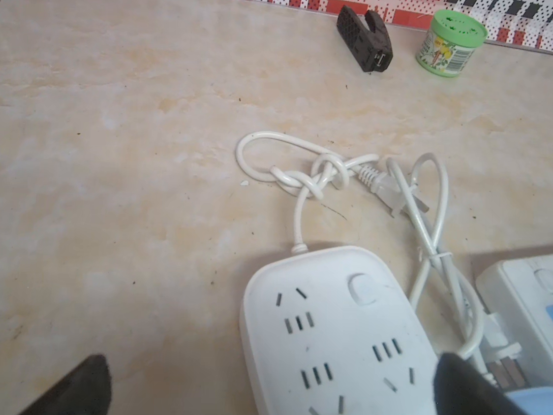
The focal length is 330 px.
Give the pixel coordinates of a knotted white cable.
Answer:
[328,175]

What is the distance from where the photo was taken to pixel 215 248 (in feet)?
0.768

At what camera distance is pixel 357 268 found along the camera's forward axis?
0.685 ft

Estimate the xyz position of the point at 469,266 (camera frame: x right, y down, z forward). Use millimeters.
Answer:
(149, 42, 262)

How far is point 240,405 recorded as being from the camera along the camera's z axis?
7.28 inches

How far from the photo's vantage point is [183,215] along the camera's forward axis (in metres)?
0.244

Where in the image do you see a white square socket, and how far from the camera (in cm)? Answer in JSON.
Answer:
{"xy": [333, 354], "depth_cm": 17.8}

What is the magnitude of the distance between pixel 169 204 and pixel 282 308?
0.116m

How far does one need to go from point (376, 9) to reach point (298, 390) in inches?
21.85

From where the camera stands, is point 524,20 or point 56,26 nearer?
point 56,26

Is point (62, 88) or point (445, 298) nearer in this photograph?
point (445, 298)

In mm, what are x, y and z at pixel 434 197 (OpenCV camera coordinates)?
(140, -9, 298)

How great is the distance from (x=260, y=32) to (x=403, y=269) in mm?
320

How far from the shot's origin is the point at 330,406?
16.5 cm

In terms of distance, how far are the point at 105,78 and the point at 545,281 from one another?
391 millimetres

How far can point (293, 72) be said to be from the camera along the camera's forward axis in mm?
374

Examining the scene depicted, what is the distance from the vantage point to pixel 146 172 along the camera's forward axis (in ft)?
0.852

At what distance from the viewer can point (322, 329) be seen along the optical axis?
184 mm

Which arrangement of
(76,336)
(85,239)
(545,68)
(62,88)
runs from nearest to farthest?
(76,336)
(85,239)
(62,88)
(545,68)
